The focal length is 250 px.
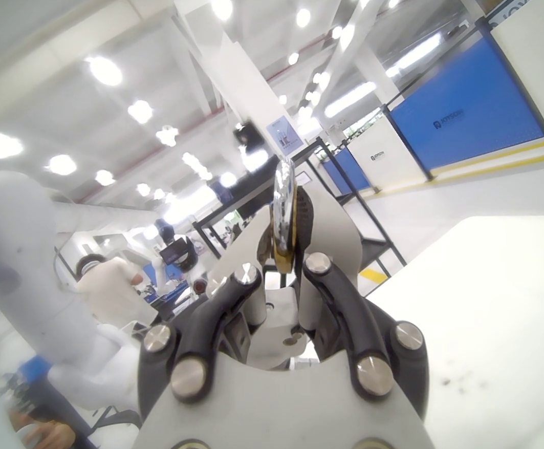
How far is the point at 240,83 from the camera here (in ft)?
10.526

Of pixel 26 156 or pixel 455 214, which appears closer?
pixel 455 214

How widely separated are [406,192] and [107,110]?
15.200 ft

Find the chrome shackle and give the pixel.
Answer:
(282,192)

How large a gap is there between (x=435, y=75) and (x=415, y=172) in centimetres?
140.4

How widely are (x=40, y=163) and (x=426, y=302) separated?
5.359 meters

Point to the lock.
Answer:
(282, 238)

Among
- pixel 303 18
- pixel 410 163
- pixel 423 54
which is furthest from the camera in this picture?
pixel 423 54

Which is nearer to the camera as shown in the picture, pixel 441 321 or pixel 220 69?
pixel 441 321

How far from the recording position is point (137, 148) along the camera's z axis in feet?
16.186

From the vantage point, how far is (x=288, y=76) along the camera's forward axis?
5.232m

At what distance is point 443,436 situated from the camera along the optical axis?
0.868 ft

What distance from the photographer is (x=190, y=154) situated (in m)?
5.766

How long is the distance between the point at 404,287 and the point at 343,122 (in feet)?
21.104

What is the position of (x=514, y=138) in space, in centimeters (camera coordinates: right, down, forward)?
(206.5, -72.8, 181.9)

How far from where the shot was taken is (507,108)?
5.601ft

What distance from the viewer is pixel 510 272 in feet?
1.255

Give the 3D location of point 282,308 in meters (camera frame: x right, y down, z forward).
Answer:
(0.008, 0.068, 0.204)

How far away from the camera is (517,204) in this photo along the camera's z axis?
4.708ft
